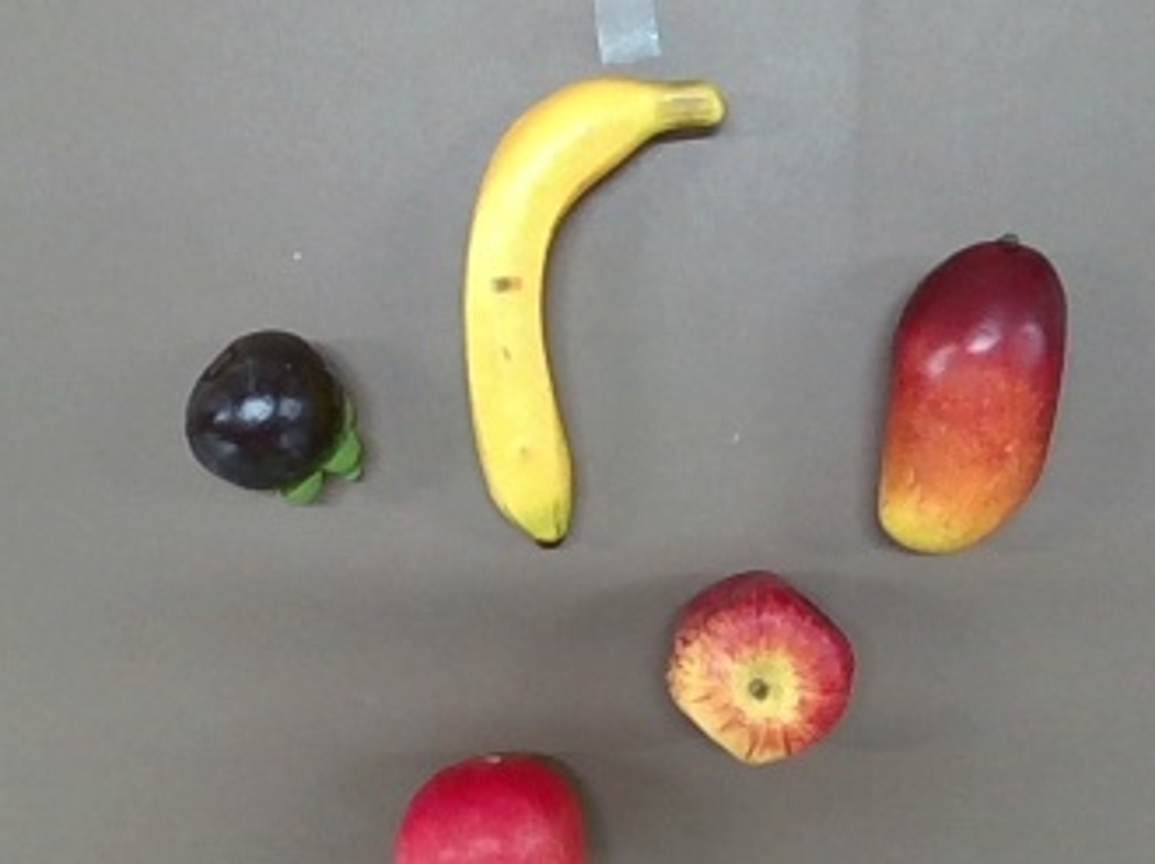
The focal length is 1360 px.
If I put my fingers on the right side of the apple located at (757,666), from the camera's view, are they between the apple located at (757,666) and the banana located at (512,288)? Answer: no
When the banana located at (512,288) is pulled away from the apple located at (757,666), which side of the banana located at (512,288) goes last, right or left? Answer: right
